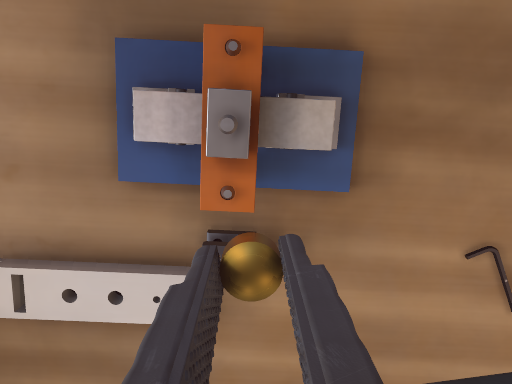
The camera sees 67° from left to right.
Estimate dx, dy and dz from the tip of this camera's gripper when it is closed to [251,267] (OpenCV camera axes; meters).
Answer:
(0.000, 0.000, -0.018)

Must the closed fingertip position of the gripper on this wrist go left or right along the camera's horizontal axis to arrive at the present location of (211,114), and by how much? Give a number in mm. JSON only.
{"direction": "left", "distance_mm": 26}

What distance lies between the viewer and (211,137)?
0.251 metres

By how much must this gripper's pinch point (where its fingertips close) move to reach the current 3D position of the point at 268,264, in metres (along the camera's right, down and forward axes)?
(0.009, -0.001, -0.017)

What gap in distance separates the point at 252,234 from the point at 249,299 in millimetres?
33

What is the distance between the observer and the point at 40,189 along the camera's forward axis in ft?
1.387

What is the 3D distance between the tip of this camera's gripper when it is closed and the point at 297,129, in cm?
14.1

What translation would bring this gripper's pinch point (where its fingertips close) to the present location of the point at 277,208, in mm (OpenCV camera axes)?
(26, -18, 225)

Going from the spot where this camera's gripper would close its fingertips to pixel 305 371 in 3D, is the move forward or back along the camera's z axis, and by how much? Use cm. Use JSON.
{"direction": "back", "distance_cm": 10.6}

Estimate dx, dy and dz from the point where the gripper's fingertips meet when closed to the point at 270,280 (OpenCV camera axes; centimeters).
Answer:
(1.0, 0.7, -1.5)

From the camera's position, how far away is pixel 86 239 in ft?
1.429

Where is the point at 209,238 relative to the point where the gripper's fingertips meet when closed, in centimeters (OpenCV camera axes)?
(-4.8, 1.4, 21.8)

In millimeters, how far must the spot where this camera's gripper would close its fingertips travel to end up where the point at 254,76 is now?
130

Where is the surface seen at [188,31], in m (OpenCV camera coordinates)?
(-0.068, -0.161, 0.390)

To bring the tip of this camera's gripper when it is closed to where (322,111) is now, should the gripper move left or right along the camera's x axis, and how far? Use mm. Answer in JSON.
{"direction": "right", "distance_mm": 55}

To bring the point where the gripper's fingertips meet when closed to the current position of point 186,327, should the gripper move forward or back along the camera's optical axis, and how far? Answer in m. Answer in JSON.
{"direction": "back", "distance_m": 0.080}

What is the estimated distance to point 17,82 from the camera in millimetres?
399

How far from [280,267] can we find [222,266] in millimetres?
29

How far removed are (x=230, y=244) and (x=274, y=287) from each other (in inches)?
1.22

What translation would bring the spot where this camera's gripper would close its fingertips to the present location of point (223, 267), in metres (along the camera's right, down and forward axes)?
(-0.013, 0.001, -0.013)
